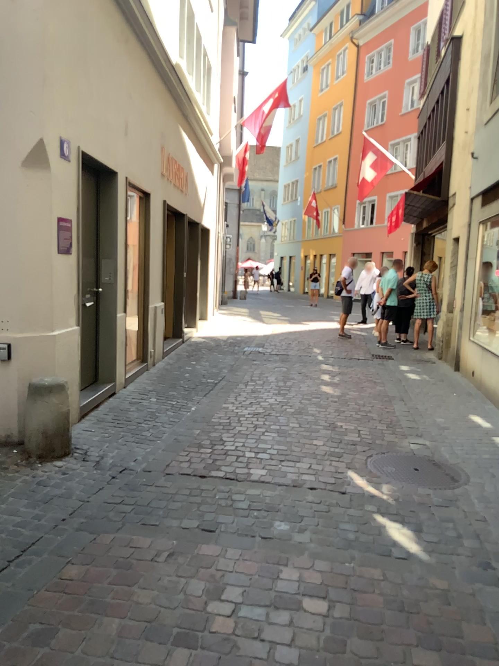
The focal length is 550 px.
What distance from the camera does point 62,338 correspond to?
4.36 metres

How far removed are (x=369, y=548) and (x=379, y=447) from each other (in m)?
1.80

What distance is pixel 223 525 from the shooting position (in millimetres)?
3023

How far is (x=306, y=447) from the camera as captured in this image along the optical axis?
4.43 metres

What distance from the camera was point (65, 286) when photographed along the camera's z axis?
4391mm

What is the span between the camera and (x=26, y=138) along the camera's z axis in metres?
3.96

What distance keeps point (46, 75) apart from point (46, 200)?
869mm

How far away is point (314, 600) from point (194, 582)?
53 centimetres

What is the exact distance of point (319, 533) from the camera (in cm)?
299

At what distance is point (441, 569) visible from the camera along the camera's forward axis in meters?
2.71

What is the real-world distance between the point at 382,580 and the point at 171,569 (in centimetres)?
98

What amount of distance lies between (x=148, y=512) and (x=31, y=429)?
4.13 feet

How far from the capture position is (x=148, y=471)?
3.80 metres

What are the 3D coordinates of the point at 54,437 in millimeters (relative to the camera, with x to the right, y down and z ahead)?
(-1402, 758, 3941)

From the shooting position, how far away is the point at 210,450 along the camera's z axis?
424cm

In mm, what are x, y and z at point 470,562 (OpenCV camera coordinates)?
(1119, 1174, 2805)

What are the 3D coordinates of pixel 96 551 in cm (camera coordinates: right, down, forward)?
(-76, 108, 269)
